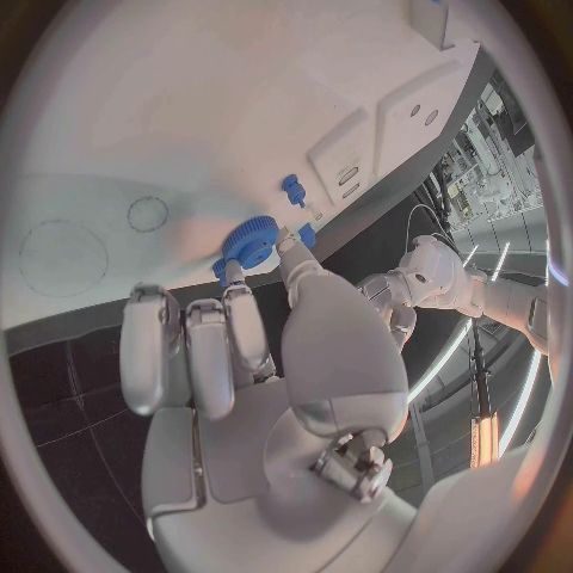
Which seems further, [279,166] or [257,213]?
[257,213]

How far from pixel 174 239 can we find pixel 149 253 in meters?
0.021

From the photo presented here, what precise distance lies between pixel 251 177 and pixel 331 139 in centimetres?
6.1

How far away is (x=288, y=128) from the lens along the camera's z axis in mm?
74

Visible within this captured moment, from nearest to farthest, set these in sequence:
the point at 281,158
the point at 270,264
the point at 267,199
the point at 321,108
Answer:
the point at 321,108
the point at 281,158
the point at 267,199
the point at 270,264

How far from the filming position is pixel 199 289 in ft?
0.670

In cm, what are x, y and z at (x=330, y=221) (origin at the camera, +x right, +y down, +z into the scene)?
(8.5, -9.0, 26.4)

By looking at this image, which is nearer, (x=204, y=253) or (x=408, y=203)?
(x=204, y=253)

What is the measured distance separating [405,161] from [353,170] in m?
0.151

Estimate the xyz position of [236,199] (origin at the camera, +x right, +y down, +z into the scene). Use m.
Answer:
(-0.031, -0.049, 0.105)

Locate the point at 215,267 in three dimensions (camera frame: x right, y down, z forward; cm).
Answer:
(-7.0, -1.6, 16.3)

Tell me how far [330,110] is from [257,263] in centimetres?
13.0

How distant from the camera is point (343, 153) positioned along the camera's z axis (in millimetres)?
106

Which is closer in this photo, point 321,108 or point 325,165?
point 321,108

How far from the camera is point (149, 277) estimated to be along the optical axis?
0.111m

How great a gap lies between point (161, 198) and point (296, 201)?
0.302 ft

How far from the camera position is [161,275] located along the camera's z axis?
0.394ft

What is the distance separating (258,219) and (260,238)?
15 millimetres

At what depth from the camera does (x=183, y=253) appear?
11.7cm

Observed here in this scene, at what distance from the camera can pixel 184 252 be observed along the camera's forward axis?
11.7 centimetres

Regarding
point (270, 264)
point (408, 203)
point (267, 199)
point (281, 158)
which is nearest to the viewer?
point (281, 158)

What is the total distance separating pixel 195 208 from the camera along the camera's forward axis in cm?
8.8

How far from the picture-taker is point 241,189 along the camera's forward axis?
0.325 feet
